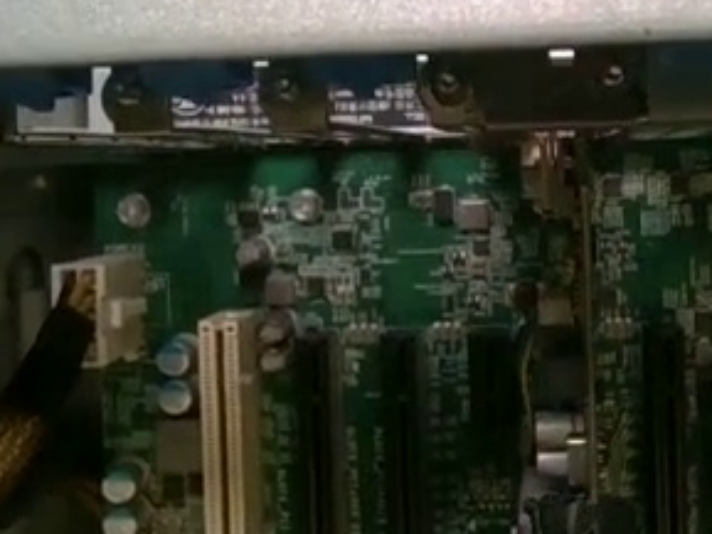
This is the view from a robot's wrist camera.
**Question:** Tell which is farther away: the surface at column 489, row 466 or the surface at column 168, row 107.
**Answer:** surface at column 489, row 466

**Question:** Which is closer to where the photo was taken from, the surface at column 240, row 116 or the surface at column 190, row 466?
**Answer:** surface at column 240, row 116

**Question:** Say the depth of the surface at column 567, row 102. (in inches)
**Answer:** 4.6

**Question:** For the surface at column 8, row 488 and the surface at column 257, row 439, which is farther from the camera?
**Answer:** surface at column 257, row 439

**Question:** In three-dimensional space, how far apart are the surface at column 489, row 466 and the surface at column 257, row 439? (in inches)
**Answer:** 2.2

